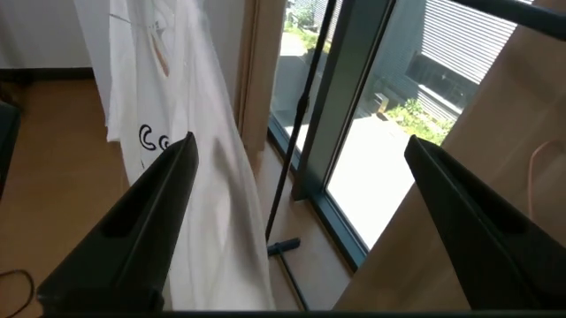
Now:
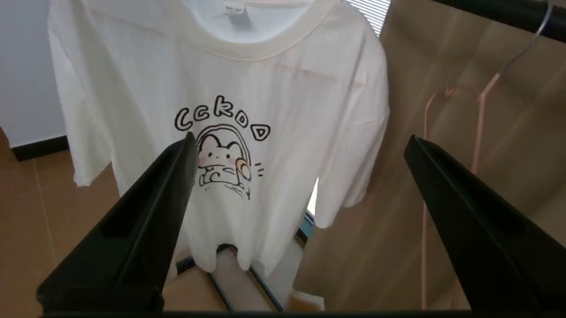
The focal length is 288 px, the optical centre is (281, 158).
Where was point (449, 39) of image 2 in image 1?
out of view
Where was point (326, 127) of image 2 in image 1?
hidden
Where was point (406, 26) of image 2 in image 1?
[536, 71]
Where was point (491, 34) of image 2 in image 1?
out of view
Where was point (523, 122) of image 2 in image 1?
out of view
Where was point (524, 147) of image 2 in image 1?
out of view
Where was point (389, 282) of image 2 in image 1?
out of view
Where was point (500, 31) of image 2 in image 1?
out of view
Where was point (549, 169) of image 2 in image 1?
out of view
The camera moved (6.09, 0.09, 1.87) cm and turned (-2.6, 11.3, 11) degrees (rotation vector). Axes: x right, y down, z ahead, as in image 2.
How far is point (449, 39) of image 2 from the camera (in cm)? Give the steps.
In image 1: out of view, so can't triangulate
Depth ≈ 46.1 cm
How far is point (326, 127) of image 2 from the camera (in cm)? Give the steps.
In image 1: hidden, so can't triangulate
Depth ≈ 52.9 cm
